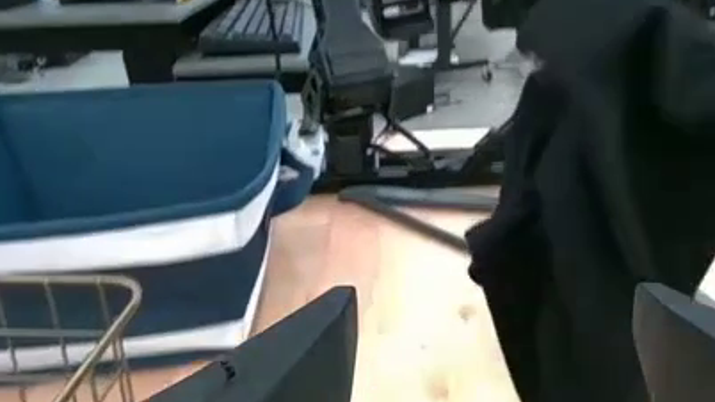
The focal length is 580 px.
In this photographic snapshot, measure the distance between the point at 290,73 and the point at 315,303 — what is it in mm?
858

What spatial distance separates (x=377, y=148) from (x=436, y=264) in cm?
19.6

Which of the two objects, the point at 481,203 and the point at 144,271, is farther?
the point at 481,203

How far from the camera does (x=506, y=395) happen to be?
0.37 m

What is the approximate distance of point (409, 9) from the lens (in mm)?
296

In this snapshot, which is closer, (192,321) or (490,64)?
(192,321)

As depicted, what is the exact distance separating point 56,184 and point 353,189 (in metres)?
0.29

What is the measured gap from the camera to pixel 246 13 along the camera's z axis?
3.614ft

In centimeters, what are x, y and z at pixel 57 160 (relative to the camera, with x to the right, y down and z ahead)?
(-28.8, -3.9, 60.5)

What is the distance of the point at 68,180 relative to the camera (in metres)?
0.61

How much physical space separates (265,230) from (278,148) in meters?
0.06

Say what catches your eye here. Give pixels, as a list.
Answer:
- black cloth (646, 144)

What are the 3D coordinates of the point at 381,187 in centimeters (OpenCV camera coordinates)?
(2.8, -1.5, 63.9)

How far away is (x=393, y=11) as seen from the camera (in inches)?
11.64

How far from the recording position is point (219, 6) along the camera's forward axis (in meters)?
1.08

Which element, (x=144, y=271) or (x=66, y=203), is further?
(x=66, y=203)

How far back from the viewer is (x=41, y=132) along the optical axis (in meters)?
0.60

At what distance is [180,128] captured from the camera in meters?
0.60
